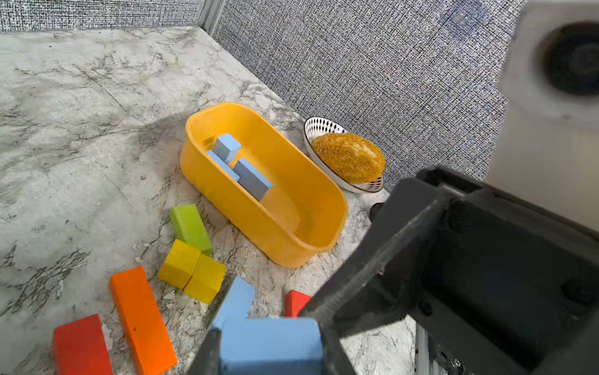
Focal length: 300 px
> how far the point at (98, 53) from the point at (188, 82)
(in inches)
Approximately 5.8 inches
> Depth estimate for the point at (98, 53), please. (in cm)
Approximately 43.3 centimetres
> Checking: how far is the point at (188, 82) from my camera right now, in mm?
Approximately 533 millimetres
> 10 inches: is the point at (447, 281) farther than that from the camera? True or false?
False
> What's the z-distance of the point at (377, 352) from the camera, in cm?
Approximately 40.9 centimetres
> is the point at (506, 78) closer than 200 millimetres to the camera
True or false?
True
